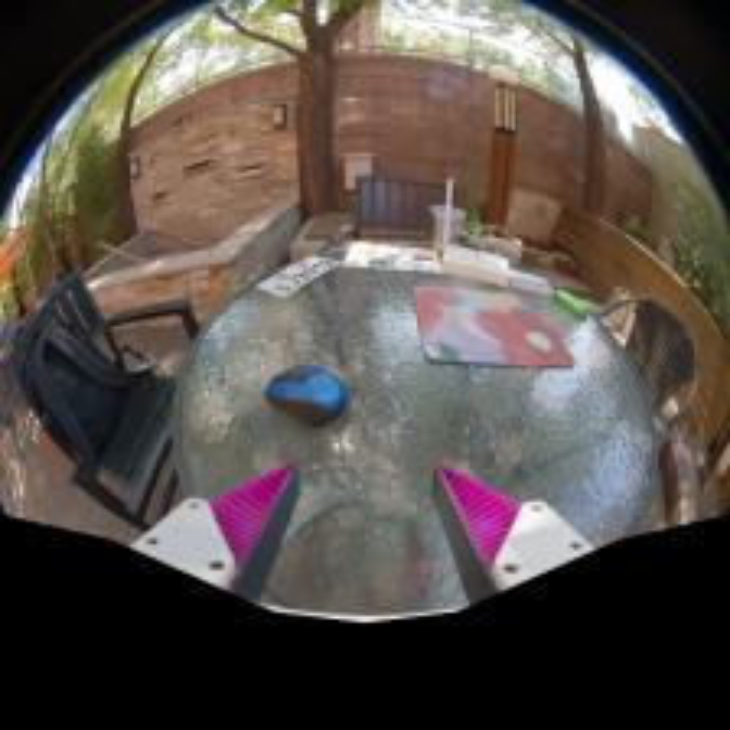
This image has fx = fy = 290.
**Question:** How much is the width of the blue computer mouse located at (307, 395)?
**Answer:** 5.4 centimetres

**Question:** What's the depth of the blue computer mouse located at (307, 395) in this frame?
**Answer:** 28.2 centimetres

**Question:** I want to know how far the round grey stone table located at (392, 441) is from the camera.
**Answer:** 27.4 centimetres

